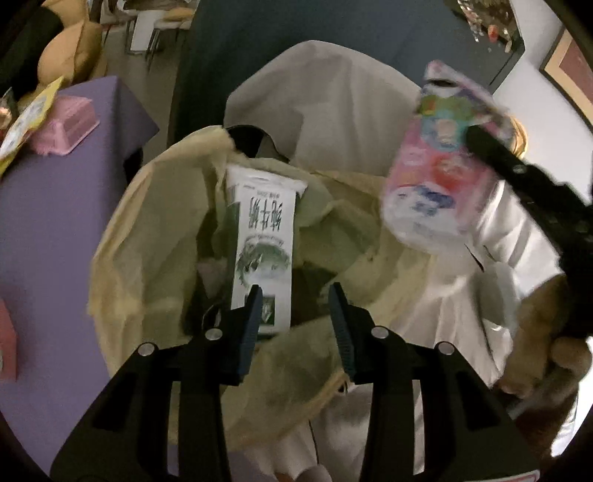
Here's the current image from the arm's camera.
What depth does the camera see the bin @ x=122, y=230 at? Measure in cm. Number only.
Answer:
9.0
Find the real distance, not the image one, between the bin @ x=122, y=230 and the spot at x=155, y=82. Measure in cm. Number only.
Answer:
174.3
Between the spot at x=155, y=82 and the spot at x=238, y=376, which is nearer the lens?
Answer:
spot at x=238, y=376
